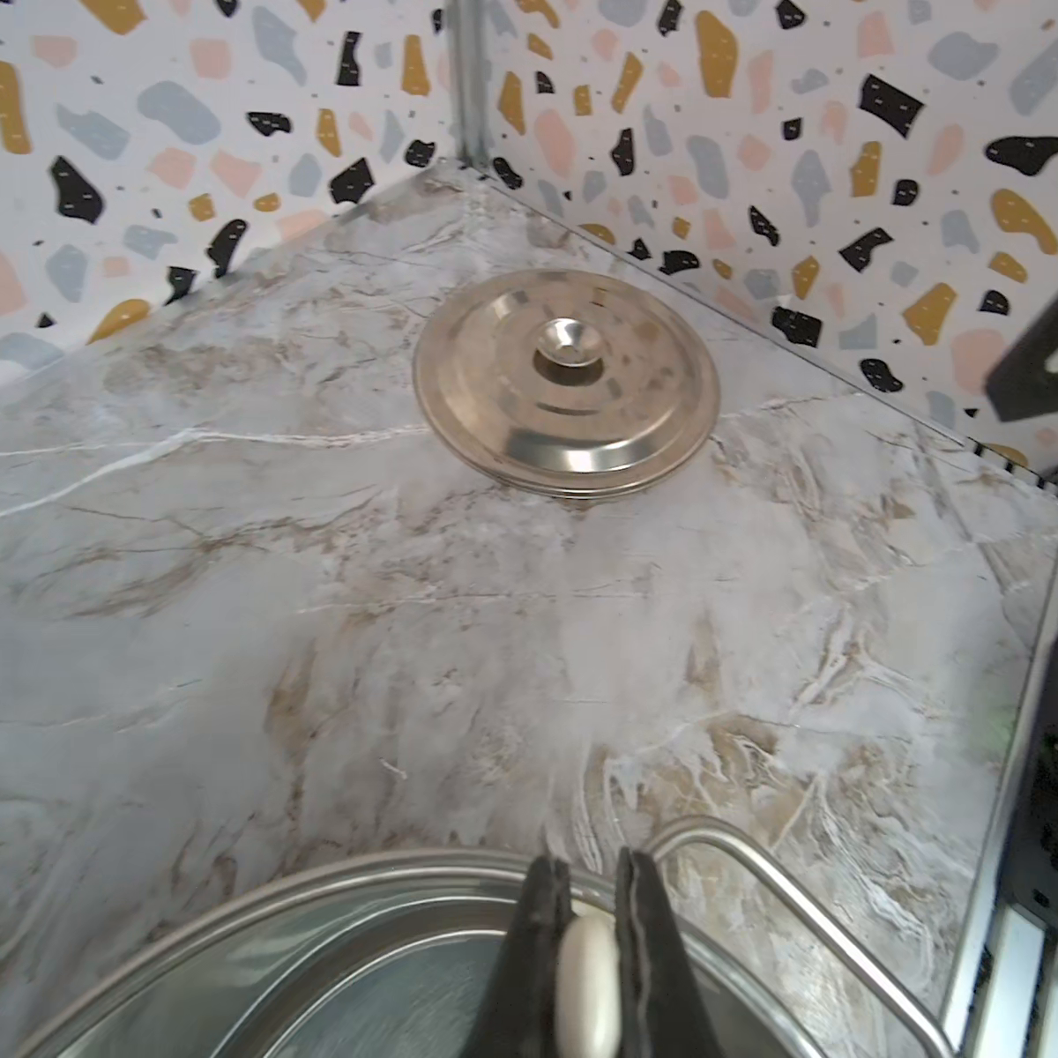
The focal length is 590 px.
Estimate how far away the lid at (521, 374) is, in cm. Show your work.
Physical size ≈ 25.9 cm
Edges: (415, 357), (718, 408)
Size in pixels = √((718 − 415)² + (408 − 357)²) = 307 px
Depth = focal length × physical size / size in pixels = 590 × 25.9 / 307 = 49.8 cm
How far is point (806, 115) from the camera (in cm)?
51.7
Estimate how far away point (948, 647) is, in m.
0.424
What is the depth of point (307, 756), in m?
0.332
